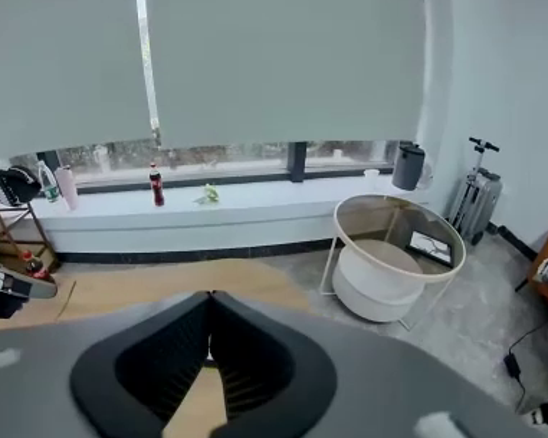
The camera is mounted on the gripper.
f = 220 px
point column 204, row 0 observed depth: 70.4 cm
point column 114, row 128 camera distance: 90.0 cm
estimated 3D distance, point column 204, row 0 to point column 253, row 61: 39.7 cm
